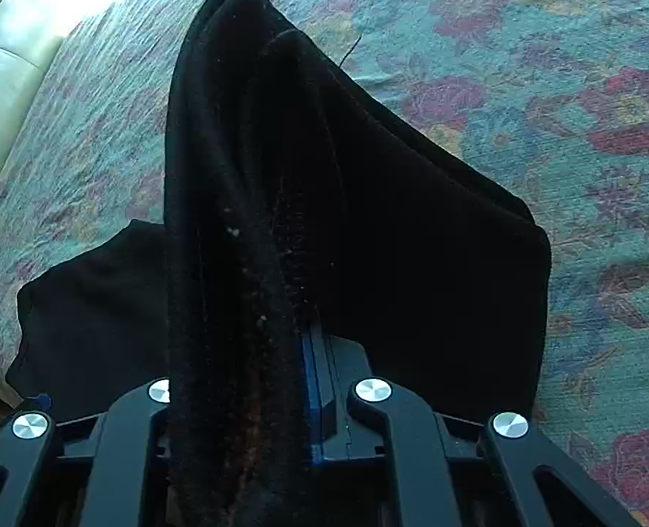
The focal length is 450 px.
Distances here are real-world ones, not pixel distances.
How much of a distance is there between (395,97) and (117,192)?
0.438 metres

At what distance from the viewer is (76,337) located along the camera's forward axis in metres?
0.512

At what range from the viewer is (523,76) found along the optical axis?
315 mm

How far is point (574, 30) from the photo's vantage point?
0.296 meters

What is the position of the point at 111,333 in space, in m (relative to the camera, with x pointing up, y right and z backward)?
(-0.089, -0.244, -0.477)

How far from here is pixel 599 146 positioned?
0.267 m

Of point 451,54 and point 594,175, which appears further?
point 451,54

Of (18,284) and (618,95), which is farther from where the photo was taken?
(18,284)

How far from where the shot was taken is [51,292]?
56.4cm

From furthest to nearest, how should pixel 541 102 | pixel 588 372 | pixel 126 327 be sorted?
pixel 126 327
pixel 541 102
pixel 588 372

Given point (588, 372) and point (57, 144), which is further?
point (57, 144)

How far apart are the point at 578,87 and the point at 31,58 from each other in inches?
57.66

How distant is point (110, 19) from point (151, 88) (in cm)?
57.9

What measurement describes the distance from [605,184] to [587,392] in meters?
0.136

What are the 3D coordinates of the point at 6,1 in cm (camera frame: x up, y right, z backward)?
(84.6, -105.6, -101.7)

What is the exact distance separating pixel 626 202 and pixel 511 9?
0.210 meters

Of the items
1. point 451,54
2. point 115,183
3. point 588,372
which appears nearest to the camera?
point 588,372

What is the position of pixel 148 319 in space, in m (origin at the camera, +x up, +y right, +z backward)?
(-0.064, -0.183, -0.446)

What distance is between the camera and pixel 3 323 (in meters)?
0.709

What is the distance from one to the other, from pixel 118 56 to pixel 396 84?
0.751 m

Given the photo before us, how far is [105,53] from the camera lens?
900 millimetres

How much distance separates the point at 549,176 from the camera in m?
0.285

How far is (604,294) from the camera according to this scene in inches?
9.61
